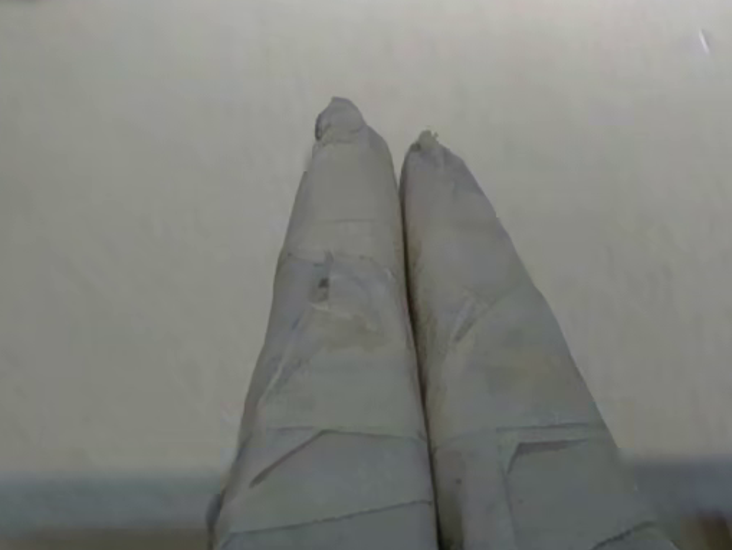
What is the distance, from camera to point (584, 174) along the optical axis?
0.475 metres

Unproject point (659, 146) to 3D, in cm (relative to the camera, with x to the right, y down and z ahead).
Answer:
(15.2, -6.7, 49.4)

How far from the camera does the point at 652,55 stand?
22.02 inches

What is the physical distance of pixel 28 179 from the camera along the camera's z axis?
1.553 ft

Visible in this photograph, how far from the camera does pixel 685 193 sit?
0.466 meters

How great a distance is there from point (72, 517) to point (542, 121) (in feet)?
1.021

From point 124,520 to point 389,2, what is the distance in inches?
15.08

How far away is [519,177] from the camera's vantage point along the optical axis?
47.6 centimetres

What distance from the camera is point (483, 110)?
0.520 metres

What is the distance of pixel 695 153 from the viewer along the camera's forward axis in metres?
0.490

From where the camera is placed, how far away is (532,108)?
0.519 meters

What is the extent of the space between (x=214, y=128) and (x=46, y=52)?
141 mm

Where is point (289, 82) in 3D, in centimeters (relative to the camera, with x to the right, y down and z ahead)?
(-4.5, -11.1, 54.0)

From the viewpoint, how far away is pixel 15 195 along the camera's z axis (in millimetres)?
463

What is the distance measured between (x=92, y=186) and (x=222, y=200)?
2.70 inches

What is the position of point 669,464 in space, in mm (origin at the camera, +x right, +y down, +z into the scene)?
(113, 71, 360)

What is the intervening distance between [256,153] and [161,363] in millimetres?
148
